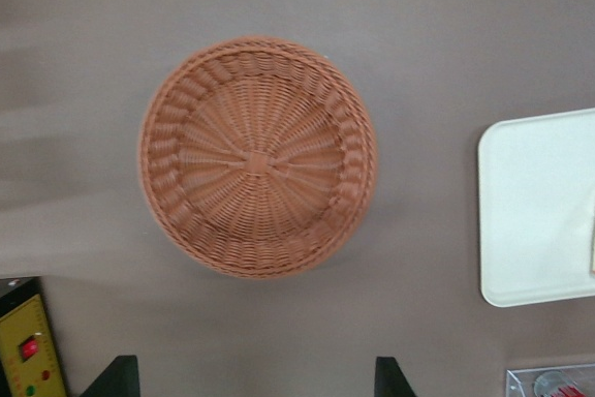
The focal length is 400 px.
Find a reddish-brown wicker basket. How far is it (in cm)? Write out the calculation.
Position in the image: (258, 145)
Edges: (258, 36), (258, 277)
Size in the image = 277 - 36 = 241 px
Physical size ≈ 29.0 cm
Depth = focal length * physical size / size in the image = 400 * 29.0 / 241 = 48.1 cm
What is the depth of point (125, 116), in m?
0.530
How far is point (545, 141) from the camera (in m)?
0.532
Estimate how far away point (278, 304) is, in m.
0.598
